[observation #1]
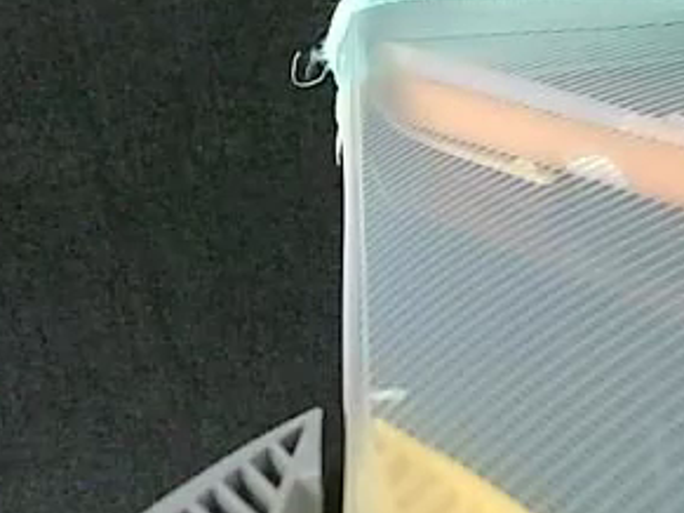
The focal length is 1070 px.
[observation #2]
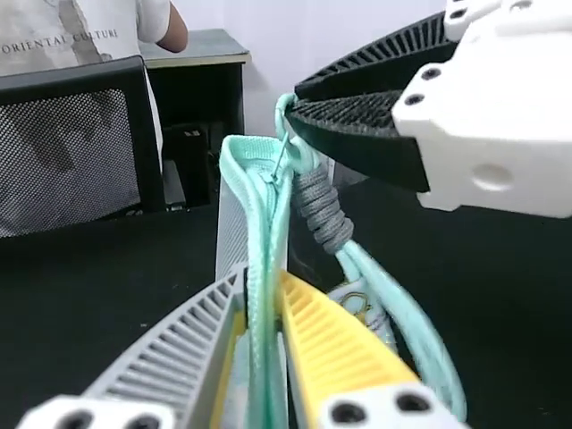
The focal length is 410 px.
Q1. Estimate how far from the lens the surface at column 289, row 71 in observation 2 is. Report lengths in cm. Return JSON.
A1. {"result_cm": 157.7}

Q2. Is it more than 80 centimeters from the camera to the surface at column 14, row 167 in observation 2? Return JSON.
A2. {"result": false}

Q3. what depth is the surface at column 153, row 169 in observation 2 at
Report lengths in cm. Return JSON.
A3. {"result_cm": 68.4}

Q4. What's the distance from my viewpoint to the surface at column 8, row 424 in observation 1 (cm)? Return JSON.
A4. {"result_cm": 26.3}

